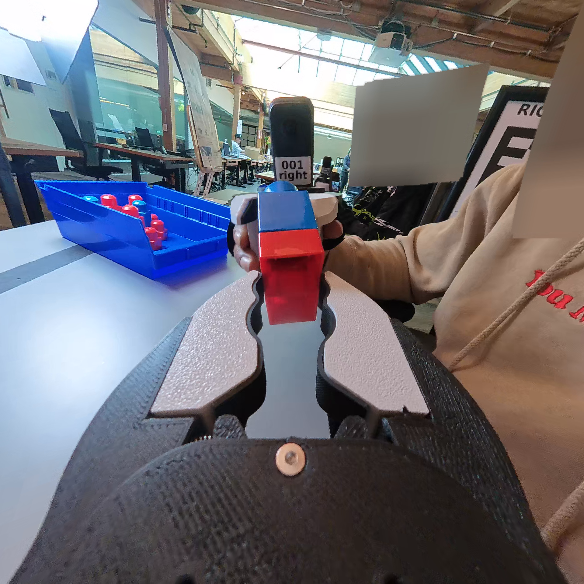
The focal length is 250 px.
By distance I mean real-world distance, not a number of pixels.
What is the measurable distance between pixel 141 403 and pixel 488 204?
16.39 inches

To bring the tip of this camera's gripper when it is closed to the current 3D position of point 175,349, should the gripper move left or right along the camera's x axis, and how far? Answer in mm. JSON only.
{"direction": "left", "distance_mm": 38}

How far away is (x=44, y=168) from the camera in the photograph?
1578mm

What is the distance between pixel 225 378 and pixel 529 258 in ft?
1.038

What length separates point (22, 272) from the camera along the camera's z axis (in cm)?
36.1

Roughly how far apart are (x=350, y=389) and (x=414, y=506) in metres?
0.027

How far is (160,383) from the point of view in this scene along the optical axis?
0.069 meters

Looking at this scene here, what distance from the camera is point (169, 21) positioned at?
4067 millimetres

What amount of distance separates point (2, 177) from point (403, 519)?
0.862m

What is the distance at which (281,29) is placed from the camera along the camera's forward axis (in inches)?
183.28

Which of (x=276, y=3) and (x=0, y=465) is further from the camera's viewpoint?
(x=276, y=3)

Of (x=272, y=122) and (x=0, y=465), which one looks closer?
(x=0, y=465)

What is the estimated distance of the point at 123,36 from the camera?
4.167 metres

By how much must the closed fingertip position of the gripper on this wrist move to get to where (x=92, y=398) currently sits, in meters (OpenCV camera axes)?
(-0.175, 0.102, 0.071)

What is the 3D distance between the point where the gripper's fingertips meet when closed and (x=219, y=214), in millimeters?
457

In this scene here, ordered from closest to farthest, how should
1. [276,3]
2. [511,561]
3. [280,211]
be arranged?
[511,561] → [280,211] → [276,3]

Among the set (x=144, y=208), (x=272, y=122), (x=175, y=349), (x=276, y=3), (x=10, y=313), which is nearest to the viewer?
(x=175, y=349)

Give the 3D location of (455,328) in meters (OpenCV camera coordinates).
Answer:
(0.201, 0.045, 0.301)

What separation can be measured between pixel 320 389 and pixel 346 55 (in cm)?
696.2

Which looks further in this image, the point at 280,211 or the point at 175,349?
the point at 280,211

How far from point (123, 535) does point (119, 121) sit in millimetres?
6681

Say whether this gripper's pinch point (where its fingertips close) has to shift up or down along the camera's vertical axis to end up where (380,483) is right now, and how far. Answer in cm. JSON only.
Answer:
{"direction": "down", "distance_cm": 4.5}

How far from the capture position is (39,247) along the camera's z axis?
440 mm

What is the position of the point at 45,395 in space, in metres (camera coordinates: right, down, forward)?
(-0.211, 0.088, 0.210)

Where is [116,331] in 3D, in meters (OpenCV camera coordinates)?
(-0.207, 0.047, 0.289)

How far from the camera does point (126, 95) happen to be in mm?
4682

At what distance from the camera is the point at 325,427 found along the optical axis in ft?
0.752
